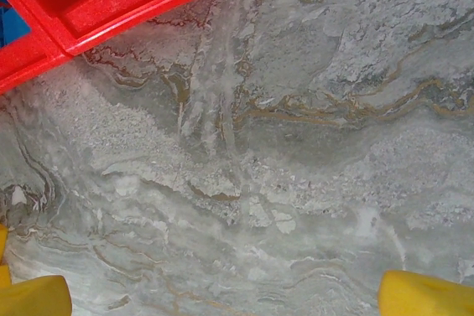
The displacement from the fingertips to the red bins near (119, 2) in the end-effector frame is seven centimetres to the left, eight centimetres up and seventeen centimetres forward.
